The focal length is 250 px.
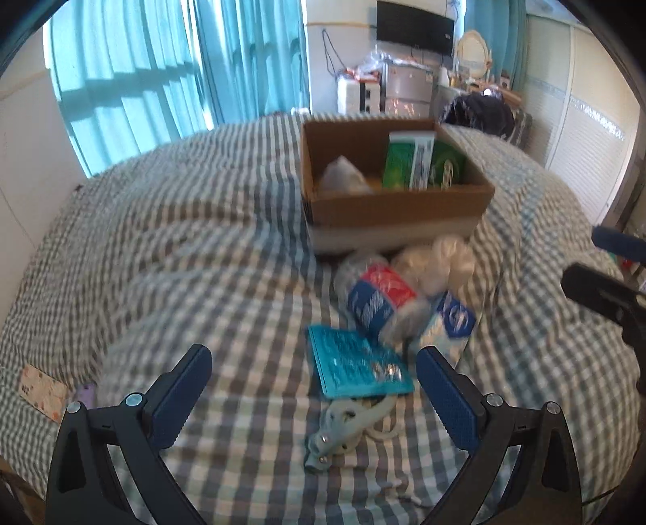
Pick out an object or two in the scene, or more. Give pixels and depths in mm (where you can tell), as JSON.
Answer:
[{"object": "teal blister card", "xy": [357, 364], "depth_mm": 192}, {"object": "white plastic bag", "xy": [440, 259], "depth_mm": 217}, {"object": "small patterned card", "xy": [42, 392]}, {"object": "open cardboard box", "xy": [398, 206], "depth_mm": 226}, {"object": "green carton", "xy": [408, 162], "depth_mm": 257}]

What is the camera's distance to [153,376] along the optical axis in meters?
0.142

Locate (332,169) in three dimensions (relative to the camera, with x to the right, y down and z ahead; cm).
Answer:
(2.4, -14.2, 30.4)

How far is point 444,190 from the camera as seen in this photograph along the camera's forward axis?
21.0cm

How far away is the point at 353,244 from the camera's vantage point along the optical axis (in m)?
0.269

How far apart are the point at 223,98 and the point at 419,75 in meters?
1.639

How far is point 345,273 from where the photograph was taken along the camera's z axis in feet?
0.792

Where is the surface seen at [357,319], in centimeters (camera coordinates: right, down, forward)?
(4.3, 4.2, 24.3)

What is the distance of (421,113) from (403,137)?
1.854 meters

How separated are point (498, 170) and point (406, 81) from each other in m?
1.540

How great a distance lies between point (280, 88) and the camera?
1728 mm

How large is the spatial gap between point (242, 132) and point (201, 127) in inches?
64.02

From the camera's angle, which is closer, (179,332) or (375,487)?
(375,487)

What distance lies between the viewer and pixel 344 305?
0.246 m

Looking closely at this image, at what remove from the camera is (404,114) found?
154.3 centimetres

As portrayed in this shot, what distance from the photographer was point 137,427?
4.7 cm

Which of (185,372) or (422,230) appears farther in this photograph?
(422,230)

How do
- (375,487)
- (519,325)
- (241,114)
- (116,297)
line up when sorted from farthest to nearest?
(241,114) > (116,297) > (519,325) > (375,487)
